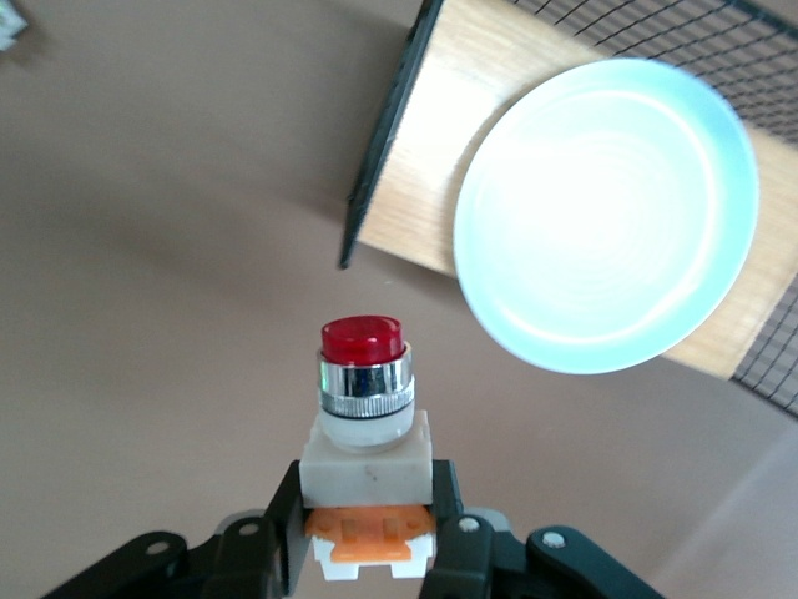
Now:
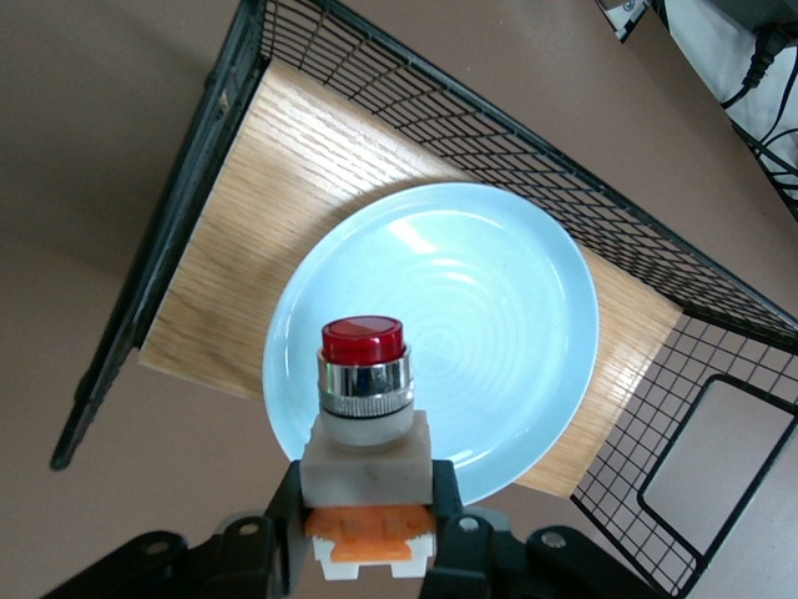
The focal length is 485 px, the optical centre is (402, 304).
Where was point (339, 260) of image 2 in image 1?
[511, 143]
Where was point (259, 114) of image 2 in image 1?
[444, 28]
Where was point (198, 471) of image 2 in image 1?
hidden
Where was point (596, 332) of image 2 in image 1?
[752, 198]
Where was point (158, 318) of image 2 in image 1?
[371, 202]
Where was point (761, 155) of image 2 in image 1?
out of view
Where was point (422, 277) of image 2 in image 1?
[580, 157]
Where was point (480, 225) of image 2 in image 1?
[632, 104]
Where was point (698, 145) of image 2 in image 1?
out of view
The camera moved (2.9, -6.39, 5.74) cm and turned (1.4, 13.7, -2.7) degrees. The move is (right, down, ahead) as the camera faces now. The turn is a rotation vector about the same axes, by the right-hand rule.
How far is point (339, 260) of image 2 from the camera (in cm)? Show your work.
Same point in image 1: (511, 143)
Lens distortion: small
With the camera's turn undone = (511, 143) rotated by (-1.4, -13.7, 2.7) degrees = (400, 162)
Disparity in y = 162 − 260 = -98 px
Pixels from centre = 162 − 304 = -142 px
Depth = (focal length × move down − pixels from centre × move ahead) ÷ disparity = (485 × (-6.39) − (-142) × 5.74) ÷ (-98) = (-3099.15 − (-815.08)) ÷ (-98) = -2284.07 ÷ (-98) = 23.3 cm
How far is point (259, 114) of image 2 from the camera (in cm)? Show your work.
Same point in image 1: (444, 28)
Lens distortion: small
With the camera's turn undone = (444, 28) rotated by (-1.4, -13.7, 2.7) degrees = (340, 42)
Disparity in x = 340 − 259 = 81 px
Pixels from centre = 340 − 402 = -62 px
Depth = (focal length × move right − pixels from centre × move ahead) ÷ disparity = (485 × 2.9 − (-62) × 5.74) ÷ 81 = (1406.5 − (-355.88)) ÷ 81 = 1762.38 ÷ 81 = 21.8 cm
